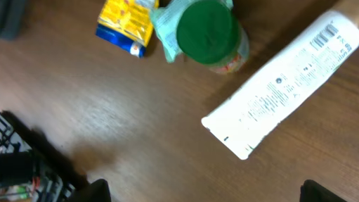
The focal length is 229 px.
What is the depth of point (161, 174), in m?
0.35
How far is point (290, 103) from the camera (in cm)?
25.0
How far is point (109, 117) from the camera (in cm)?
40.7
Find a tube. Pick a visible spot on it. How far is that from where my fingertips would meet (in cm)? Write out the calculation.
Where the fingertips would meet: pixel (201, 192), depth: about 9.5 cm
Tube: pixel (292, 82), depth: about 24.8 cm
Forward = object depth - fingertip depth = 24.8 - 9.5 = 15.3 cm
Right of the fingertips: about 9.9 cm
Down from the fingertips: about -6.3 cm
Total distance = sqrt(forward^2 + right^2 + down^2) = sqrt(15.3^2 + 9.9^2 + (-6.3)^2) = 19.3 cm
